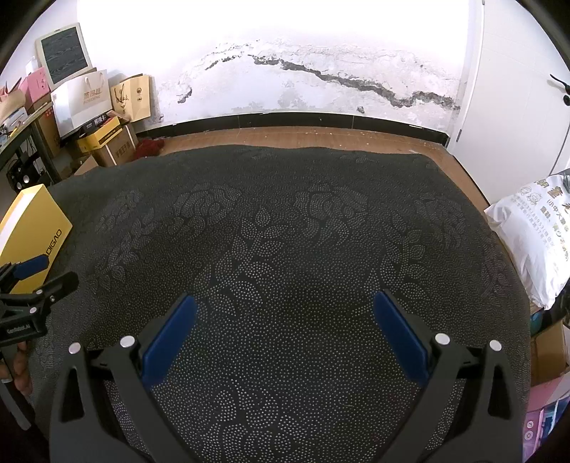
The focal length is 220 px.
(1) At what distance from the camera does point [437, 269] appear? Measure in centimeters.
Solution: around 19.6 cm
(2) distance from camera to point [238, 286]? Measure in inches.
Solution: around 7.7 in
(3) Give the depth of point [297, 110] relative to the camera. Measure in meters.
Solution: around 1.311 m
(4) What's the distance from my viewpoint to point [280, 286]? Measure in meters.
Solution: around 0.194 m
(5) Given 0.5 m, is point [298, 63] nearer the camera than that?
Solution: no
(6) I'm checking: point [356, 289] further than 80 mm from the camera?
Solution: yes
